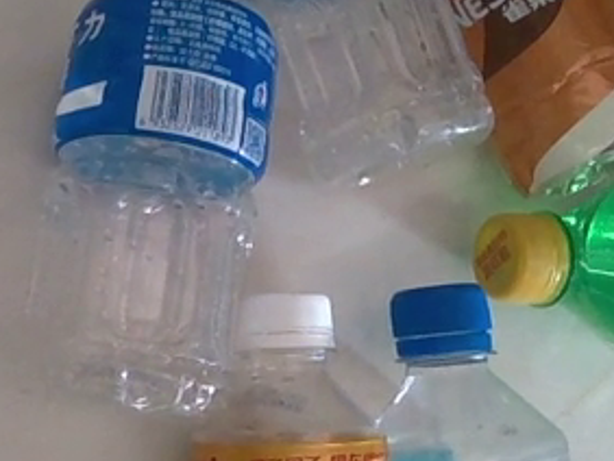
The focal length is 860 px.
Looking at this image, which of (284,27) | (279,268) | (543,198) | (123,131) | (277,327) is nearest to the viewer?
(123,131)

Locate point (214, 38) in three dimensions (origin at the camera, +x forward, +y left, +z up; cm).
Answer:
(23.6, 2.6, 5.3)

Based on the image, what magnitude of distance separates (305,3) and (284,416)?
127 mm

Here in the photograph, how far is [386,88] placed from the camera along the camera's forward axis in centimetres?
26.3

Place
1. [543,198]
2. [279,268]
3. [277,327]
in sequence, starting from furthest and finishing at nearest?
[543,198], [279,268], [277,327]

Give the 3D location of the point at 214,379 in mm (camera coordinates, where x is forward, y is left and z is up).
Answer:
(230, 25, -40)

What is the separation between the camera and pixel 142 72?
0.23 metres

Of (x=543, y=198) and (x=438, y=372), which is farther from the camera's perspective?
(x=543, y=198)

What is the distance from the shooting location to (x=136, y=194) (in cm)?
23.1

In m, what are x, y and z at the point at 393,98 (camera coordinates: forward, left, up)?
(0.264, -0.025, 0.039)

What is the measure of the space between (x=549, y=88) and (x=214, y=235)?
5.13 inches

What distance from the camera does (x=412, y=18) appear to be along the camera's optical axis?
0.875ft

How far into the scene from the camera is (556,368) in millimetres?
336

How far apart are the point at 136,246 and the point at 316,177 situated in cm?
8.9

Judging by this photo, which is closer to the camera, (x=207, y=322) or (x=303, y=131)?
(x=207, y=322)

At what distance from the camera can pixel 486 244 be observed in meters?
0.30

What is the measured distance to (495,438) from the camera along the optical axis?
26.6 centimetres

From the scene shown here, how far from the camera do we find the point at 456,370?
27.9cm

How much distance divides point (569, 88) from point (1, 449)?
0.703ft

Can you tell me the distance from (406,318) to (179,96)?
105 mm

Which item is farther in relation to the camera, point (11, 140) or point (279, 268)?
point (279, 268)

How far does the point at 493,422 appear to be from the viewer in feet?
0.88

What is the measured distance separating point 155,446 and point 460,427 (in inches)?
3.69
